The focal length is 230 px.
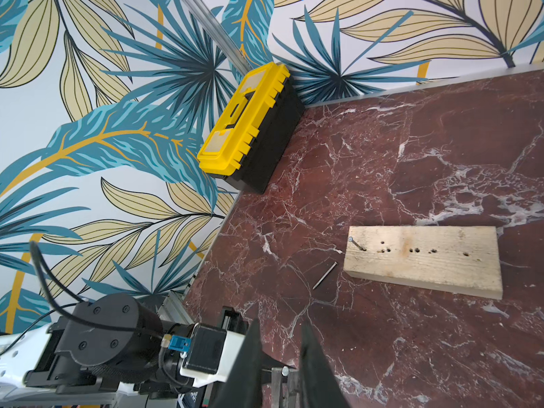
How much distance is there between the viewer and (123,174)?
0.64 metres

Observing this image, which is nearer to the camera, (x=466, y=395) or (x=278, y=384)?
(x=278, y=384)

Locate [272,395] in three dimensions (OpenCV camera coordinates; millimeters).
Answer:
(0, 48, 63)

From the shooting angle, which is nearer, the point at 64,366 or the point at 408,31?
the point at 64,366

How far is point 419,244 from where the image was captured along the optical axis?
13.44 inches

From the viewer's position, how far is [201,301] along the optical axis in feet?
2.16

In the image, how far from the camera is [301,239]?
0.54 meters

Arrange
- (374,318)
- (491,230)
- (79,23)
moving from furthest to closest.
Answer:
(79,23), (374,318), (491,230)

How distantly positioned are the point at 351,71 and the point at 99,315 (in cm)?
69.9

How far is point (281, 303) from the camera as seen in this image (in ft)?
1.61

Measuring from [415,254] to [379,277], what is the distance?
65 mm

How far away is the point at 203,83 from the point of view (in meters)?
0.73

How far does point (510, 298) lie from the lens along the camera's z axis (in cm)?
28.4

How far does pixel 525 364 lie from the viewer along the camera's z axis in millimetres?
255

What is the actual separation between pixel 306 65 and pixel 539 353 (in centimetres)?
71.6

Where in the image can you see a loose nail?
(325, 275)

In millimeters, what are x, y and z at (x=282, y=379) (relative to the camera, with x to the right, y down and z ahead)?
(3, 47, 67)

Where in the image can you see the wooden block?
(424, 261)

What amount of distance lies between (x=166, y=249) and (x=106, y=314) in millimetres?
554
